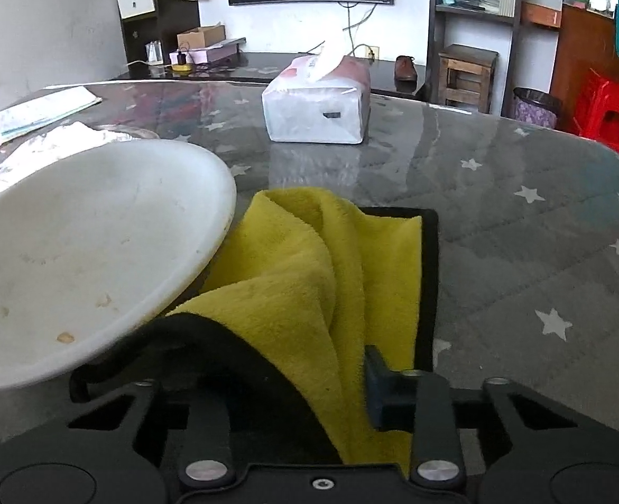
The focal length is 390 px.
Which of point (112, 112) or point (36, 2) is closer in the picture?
point (112, 112)

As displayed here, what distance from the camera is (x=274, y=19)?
2.116 metres

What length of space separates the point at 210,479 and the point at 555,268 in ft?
0.756

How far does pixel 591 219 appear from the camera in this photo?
0.245 metres

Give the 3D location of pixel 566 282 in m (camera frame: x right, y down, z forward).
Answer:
(0.153, 0.018, 0.199)

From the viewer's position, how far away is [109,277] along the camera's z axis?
0.213 metres

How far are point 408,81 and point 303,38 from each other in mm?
826

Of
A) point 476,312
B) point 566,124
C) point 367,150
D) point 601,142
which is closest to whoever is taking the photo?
point 476,312

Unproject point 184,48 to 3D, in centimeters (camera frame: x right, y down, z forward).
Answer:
(-78.6, -125.7, 213.0)

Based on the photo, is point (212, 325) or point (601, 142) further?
point (601, 142)

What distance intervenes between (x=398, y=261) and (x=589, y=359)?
113mm

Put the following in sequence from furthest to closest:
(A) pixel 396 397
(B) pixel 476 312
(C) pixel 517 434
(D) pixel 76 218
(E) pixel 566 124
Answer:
(E) pixel 566 124 > (D) pixel 76 218 > (B) pixel 476 312 > (A) pixel 396 397 > (C) pixel 517 434

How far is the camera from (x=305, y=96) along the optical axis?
0.316m

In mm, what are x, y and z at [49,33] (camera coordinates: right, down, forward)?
(-1520, -1265, 1655)

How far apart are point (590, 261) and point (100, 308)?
0.300 meters

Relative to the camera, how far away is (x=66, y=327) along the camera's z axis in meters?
0.184

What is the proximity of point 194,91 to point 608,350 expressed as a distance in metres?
0.551

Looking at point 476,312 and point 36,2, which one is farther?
point 36,2

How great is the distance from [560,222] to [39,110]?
28.88 inches

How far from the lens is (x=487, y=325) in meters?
0.181

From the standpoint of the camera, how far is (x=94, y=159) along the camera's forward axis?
0.275 metres

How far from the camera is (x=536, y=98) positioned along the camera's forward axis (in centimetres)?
149.6

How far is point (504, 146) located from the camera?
13.25 inches
